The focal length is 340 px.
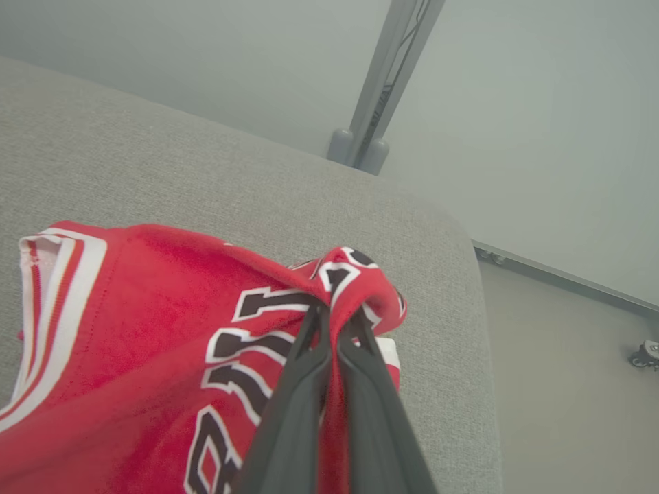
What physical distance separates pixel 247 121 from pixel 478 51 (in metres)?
0.404

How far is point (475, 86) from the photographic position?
0.524 metres

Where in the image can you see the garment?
[152,328]

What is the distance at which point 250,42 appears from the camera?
1.836ft

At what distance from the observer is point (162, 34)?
0.579 meters

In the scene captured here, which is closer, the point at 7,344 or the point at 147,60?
the point at 7,344

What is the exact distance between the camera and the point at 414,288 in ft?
0.981

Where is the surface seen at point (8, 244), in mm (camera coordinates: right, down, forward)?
(-244, -2, 251)

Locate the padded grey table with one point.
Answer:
(29, 151)

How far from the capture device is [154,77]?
638mm

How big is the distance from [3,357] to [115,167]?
7.67 inches

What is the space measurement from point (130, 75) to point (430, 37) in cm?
53.2

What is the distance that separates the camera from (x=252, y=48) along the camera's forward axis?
56.7 cm

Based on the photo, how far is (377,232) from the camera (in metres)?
0.337

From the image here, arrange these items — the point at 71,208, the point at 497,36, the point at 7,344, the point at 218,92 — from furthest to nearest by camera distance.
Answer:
the point at 218,92
the point at 497,36
the point at 71,208
the point at 7,344

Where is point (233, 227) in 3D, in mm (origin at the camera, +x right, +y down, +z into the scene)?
(-85, -17, 303)

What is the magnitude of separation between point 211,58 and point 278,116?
14.0 cm

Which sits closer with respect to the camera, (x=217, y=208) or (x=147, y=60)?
(x=217, y=208)

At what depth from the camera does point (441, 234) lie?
0.359 m
